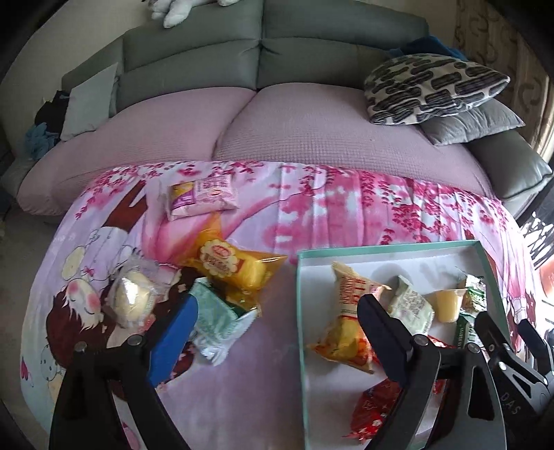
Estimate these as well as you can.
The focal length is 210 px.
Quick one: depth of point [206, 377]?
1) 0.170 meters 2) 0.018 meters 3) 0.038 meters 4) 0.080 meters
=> 1
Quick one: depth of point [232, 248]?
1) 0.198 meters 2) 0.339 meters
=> 1
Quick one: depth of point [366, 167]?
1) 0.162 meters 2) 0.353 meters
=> 2
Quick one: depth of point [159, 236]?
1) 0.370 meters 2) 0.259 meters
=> 2
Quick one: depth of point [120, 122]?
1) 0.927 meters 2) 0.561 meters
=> 2
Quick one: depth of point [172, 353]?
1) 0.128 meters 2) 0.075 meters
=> 2
